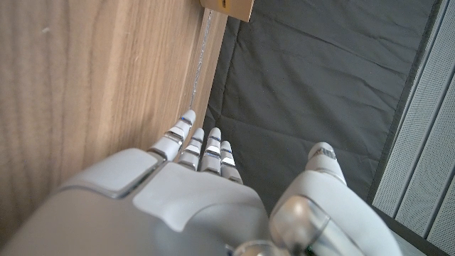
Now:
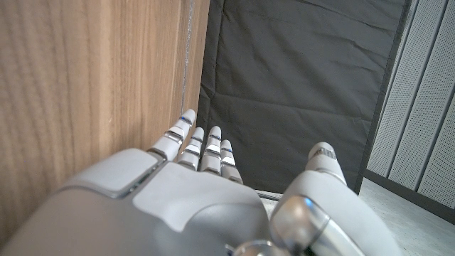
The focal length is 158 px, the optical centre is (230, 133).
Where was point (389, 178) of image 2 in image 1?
[396, 219]
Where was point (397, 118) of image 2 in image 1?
[406, 160]
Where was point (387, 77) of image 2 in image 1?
[397, 118]
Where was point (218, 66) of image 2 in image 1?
[226, 90]
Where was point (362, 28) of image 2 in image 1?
[374, 68]
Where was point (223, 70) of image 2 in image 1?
[231, 95]
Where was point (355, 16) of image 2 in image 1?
[366, 55]
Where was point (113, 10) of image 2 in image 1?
[119, 74]
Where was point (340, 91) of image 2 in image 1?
[347, 127]
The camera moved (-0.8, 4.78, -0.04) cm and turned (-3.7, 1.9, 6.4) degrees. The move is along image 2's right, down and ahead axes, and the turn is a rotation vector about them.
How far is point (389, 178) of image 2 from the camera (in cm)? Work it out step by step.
In image 1: (396, 219)
Lens distortion: small, but non-square pixels can throw off triangulation
Depth by eye ≈ 126.1 cm
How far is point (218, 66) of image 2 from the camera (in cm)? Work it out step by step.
In image 1: (226, 90)
Lens distortion: small, but non-square pixels can throw off triangulation
Depth by eye ≈ 62.3 cm
